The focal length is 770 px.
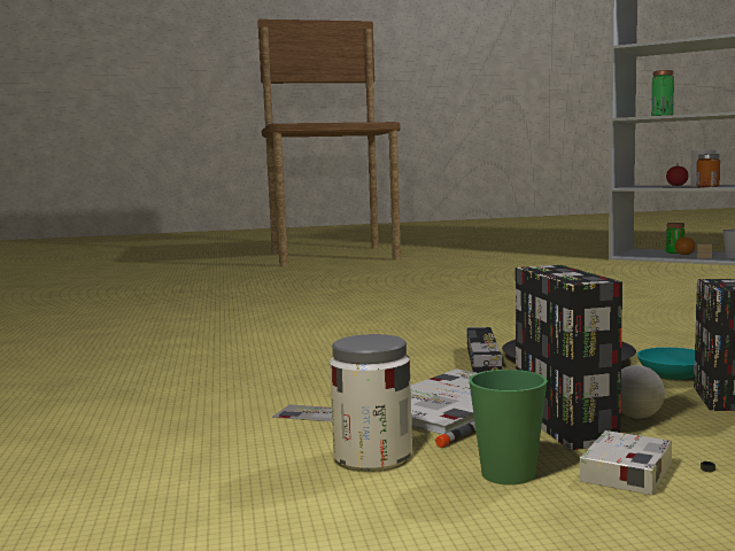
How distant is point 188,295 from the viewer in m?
2.030

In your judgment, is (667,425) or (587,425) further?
(667,425)

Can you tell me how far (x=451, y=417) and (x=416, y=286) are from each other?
1.101m

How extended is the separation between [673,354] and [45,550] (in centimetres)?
90.9

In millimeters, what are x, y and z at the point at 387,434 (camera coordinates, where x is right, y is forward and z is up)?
(22, 824, -170)

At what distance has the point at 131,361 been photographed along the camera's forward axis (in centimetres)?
136.0

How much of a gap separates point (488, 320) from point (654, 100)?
120.1cm

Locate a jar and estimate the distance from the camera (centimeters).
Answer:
(371,402), 81.5 centimeters

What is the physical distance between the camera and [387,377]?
32.11 inches

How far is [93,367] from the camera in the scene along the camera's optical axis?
4.343 feet

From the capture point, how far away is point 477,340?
125.4cm

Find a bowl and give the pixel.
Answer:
[668, 357]

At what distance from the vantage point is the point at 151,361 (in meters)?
1.355

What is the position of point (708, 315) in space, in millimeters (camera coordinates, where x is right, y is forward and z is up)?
(443, 979, -52)

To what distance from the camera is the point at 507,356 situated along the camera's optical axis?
128.8 cm

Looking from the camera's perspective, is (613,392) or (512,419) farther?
(613,392)

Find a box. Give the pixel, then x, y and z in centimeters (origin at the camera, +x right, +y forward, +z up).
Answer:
(727, 344), at (45.8, 95.7, -8.9)

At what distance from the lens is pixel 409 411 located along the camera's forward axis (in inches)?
33.34

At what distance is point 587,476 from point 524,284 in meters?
0.271

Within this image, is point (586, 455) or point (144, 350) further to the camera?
point (144, 350)
